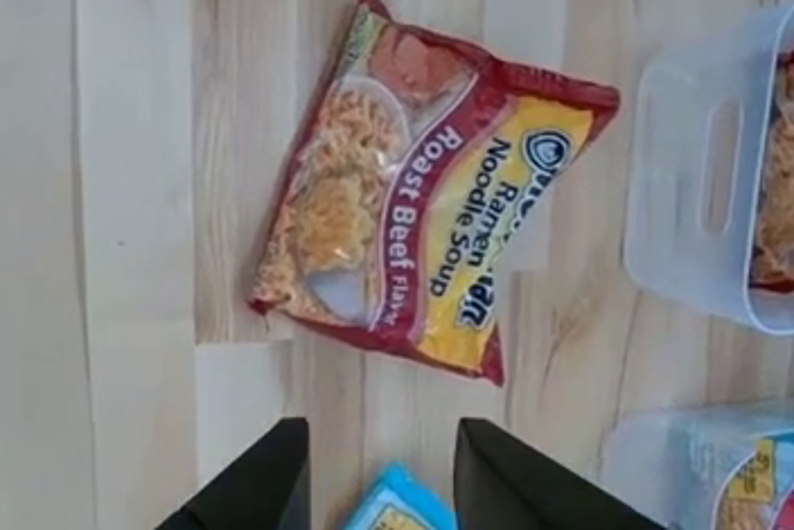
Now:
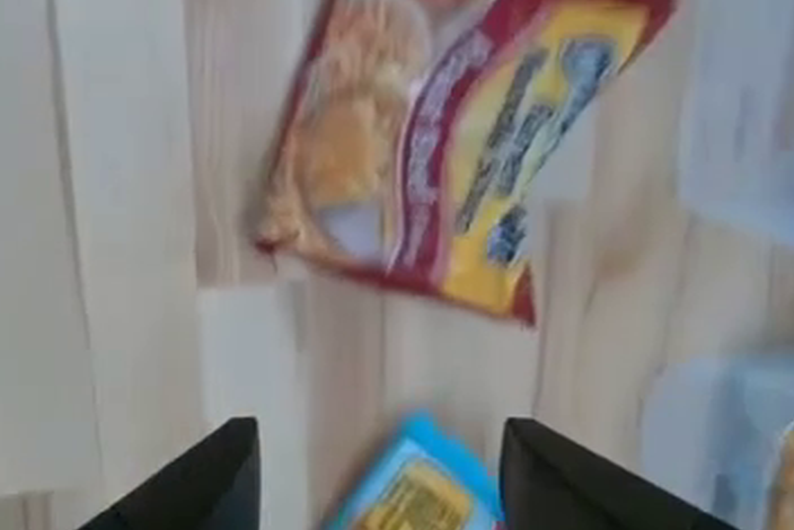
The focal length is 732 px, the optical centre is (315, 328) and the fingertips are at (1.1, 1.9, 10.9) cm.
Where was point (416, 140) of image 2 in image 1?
[396, 216]
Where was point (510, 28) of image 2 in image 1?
[480, 120]
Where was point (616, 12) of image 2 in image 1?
[570, 110]
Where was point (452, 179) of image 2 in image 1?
[428, 250]
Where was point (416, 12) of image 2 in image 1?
[396, 104]
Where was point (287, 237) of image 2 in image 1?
[279, 300]
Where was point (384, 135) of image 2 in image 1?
[368, 210]
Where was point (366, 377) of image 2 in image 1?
[347, 429]
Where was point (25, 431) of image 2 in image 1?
[27, 478]
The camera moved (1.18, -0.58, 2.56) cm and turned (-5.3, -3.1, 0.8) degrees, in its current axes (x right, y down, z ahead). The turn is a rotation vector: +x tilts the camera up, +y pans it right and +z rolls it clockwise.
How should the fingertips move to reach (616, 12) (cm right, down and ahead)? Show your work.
Match in image 1: (570, 110)
Lens distortion: small, but there's too little parallax to triangulate reliably
Estimated depth ≈ 24.9 cm
Right of the camera ≈ 10.3 cm
Down from the camera ≈ -10.9 cm
From the fingertips = (right, down, depth) - fingertips = (10.3, -10.9, 24.9) - (1.1, 1.9, 10.9) = (9.2, -12.8, 14.0) cm
Between the fingers? no
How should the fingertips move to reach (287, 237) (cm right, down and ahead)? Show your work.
Match in image 1: (279, 300)
Lens distortion: small
With the camera's turn undone = (279, 300) rotated by (5.3, 3.1, -0.8) degrees = (318, 232)
Shift in x = 318 - 287 = 31 px
Pixels from centre = 318 - 315 = 3 px
Depth = (focal length * move right - pixels from centre * move ahead) / shift = (732 * 1.18 - 3 * 2.56) / 31 = (863.76 - 7.68) / 31 = 856.08 / 31 = 27.6 cm
Right of the camera = (x - centre x) * depth / focal length = (287 - 315) * 27.6 / 732 = -1.1 cm
Down from the camera = (y - centre y) * depth / focal length = (237 - 328) * 27.6 / 732 = -3.4 cm
From the fingertips = (right, down, depth) - fingertips = (-1.1, -3.4, 27.6) - (1.1, 1.9, 10.9) = (-2.2, -5.3, 16.7) cm
Between the fingers? no
